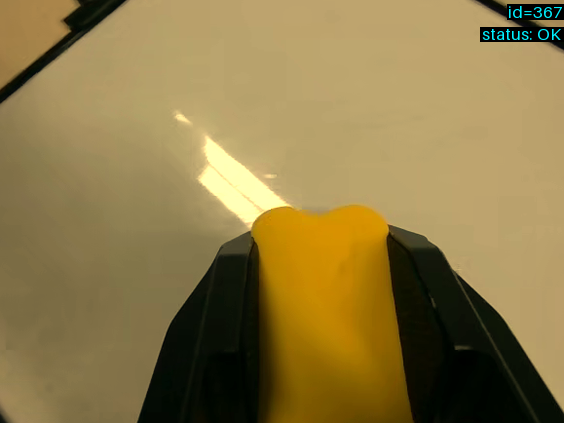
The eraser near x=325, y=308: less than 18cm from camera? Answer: Yep
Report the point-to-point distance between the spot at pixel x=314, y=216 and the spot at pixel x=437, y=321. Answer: In the real scene, the spot at pixel x=314, y=216 and the spot at pixel x=437, y=321 are separated by 4cm, point to point.
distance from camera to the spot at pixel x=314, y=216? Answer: From the viewpoint of this photo, the spot at pixel x=314, y=216 is 9cm away.
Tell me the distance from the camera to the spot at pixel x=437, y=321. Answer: The distance from the camera to the spot at pixel x=437, y=321 is 6cm.
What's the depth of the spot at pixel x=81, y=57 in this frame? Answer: Measured from the camera, the spot at pixel x=81, y=57 is 13cm away.
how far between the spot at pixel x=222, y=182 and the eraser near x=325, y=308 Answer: Taking depth into account, the spot at pixel x=222, y=182 and the eraser near x=325, y=308 are 5cm apart.
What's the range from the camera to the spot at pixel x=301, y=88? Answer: The distance between the lens and the spot at pixel x=301, y=88 is 12cm.
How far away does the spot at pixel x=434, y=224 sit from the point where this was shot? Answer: The depth at the spot at pixel x=434, y=224 is 11cm.
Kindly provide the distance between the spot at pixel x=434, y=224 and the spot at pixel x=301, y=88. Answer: The straight-line distance between the spot at pixel x=434, y=224 and the spot at pixel x=301, y=88 is 6cm.
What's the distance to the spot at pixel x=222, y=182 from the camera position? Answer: The image puts the spot at pixel x=222, y=182 at a depth of 12cm.
